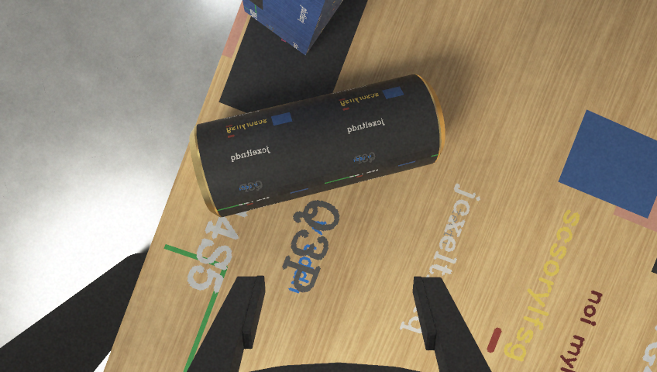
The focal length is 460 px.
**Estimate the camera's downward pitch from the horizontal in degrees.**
82

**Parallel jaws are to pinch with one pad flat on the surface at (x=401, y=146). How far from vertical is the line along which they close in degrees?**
26

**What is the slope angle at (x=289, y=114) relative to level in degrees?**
47

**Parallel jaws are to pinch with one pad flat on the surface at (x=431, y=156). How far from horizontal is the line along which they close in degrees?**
37

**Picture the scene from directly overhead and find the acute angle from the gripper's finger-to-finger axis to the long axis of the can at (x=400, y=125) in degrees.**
14

